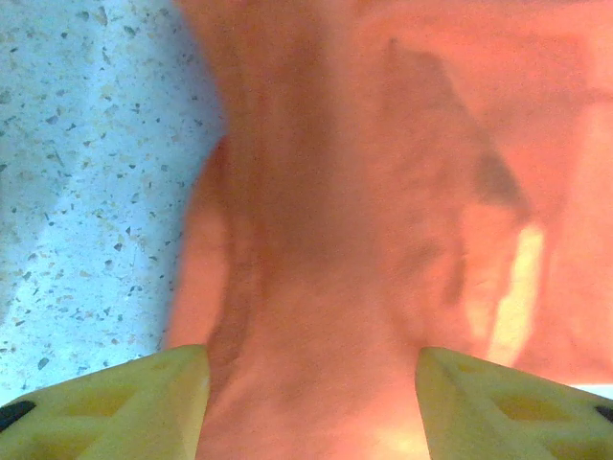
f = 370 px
With the gripper as reference, the wrinkled cloth at (403,194) sits to the right.
Relative to the camera, the wrinkled cloth at (403,194) sits at a depth of 18 cm.
